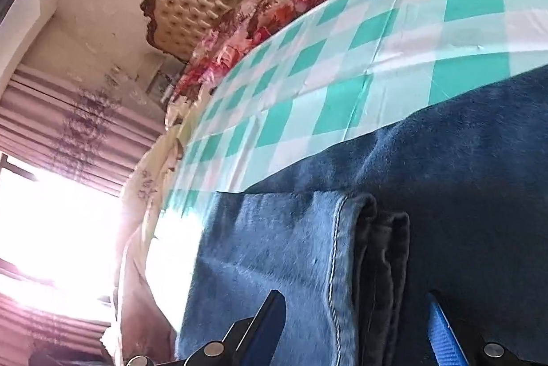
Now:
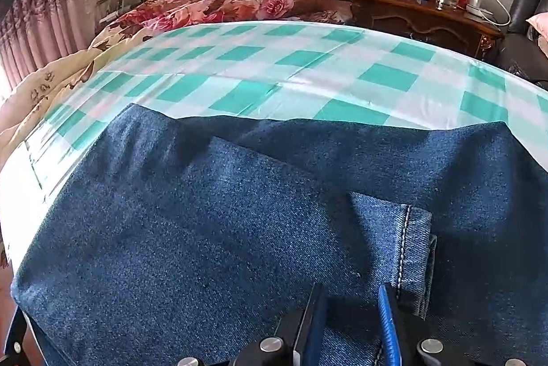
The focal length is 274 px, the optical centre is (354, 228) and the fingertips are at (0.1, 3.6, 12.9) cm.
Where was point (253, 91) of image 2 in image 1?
[347, 92]
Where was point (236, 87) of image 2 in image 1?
[327, 96]
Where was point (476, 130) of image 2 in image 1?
out of view
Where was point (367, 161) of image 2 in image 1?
[520, 133]
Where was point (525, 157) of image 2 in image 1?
out of view
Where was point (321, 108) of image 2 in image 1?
[431, 80]
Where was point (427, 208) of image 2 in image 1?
out of view
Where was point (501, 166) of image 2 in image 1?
out of view
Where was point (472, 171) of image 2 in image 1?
out of view
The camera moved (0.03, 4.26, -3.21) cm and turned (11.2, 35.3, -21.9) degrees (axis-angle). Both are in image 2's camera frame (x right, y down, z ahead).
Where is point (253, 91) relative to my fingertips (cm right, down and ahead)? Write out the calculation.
In image 1: (347, 92)
Lens distortion: too large to triangulate
Estimated depth: about 24.5 cm
Right of the camera: about -10.5 cm
Down from the camera: about -14.2 cm
Offset = (right, down, depth) - fingertips = (-10.5, -14.2, 24.5) - (0.1, 3.6, 12.9) = (-10.6, -17.8, 11.6) cm
Between the fingers? no
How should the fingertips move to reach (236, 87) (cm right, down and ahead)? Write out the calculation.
In image 1: (327, 96)
Lens distortion: too large to triangulate
Estimated depth: about 25.1 cm
Right of the camera: about -12.9 cm
Down from the camera: about -15.4 cm
Offset = (right, down, depth) - fingertips = (-12.9, -15.4, 25.1) - (0.1, 3.6, 12.9) = (-13.0, -19.0, 12.2) cm
Between the fingers? no
